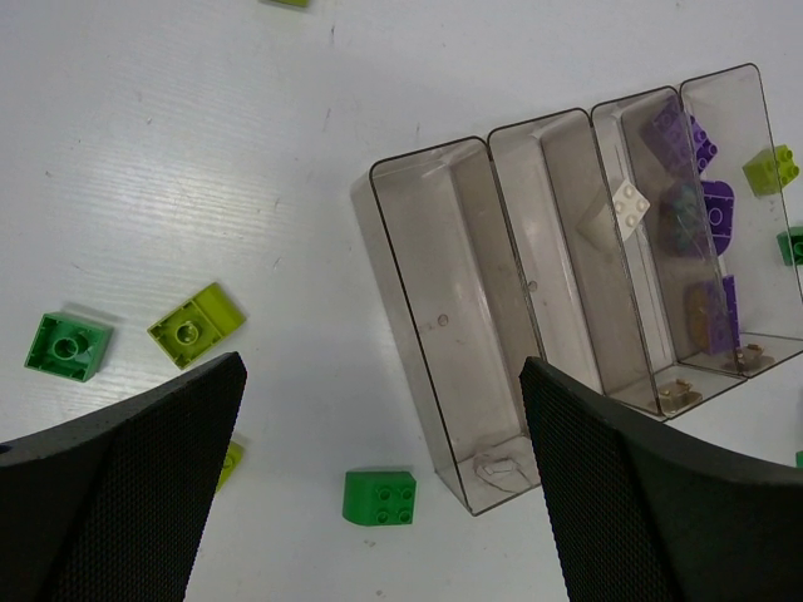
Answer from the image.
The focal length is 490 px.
- Compared with the yellow-green brick near (x=210, y=316), does the green brick near (x=378, y=498) have more room between it and the photo's bottom edge?
[1] yes
[2] no
- 2
- Which of the green brick near (x=378, y=498) or the yellow-green brick near (x=210, y=316) survives longer if the picture is cropped upward from its bottom?
[1] the yellow-green brick
[2] the green brick
- 1
- If the image is turned a quarter turn counterclockwise, does the yellow-green brick near (x=210, y=316) end up higher or lower than the green brick near (x=378, y=498)?
[1] higher
[2] lower
- 2
- If the green brick near (x=378, y=498) were pushed toward the right edge of the photo, would it get horizontally farther from the yellow-green brick near (x=210, y=316)?
[1] yes
[2] no
- 1
